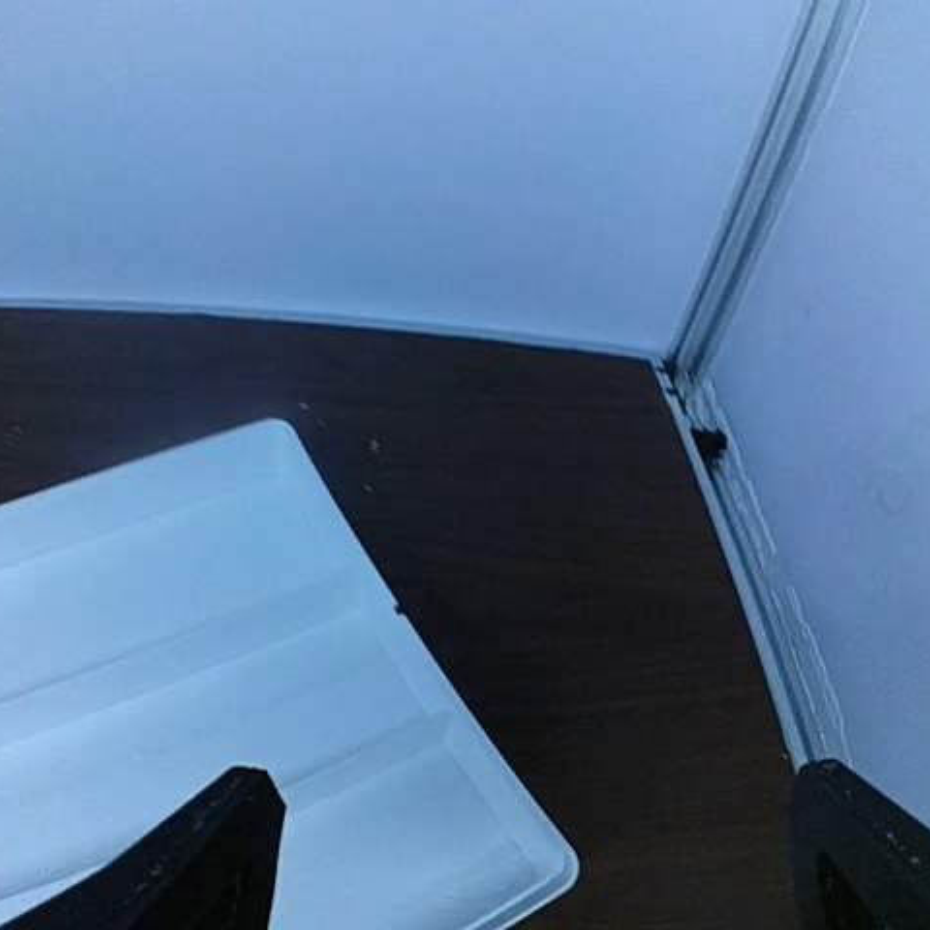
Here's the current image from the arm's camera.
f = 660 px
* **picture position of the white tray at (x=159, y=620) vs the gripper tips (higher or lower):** higher
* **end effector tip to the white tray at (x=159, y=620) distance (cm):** 26.1
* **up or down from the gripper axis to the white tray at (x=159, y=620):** down
